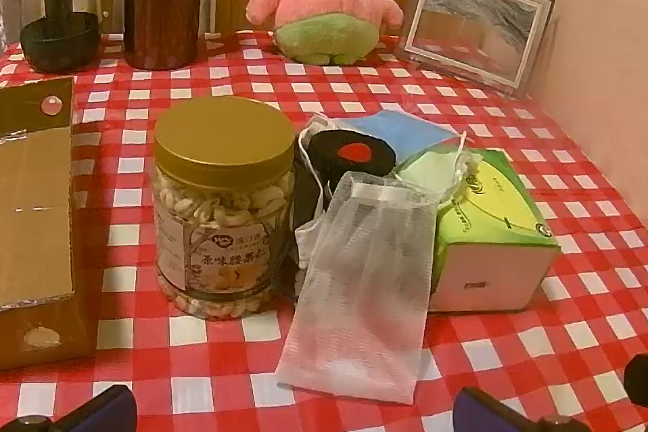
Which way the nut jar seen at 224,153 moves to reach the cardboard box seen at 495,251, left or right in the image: right.
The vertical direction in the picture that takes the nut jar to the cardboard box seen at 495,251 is down.
